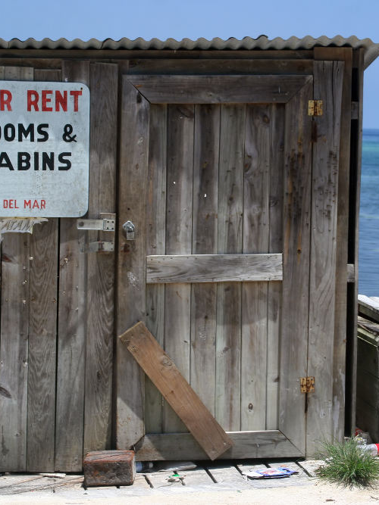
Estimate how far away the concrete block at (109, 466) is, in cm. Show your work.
Edge pixels: (82, 468), (135, 468)
Real size ≈ 33.6 cm
Size in the image = 135 - 82 = 53 px
Focal length ≈ 830 px
Distance = focal length × real size / size in the image = 830 × 33.6 / 53 = 526.2 cm
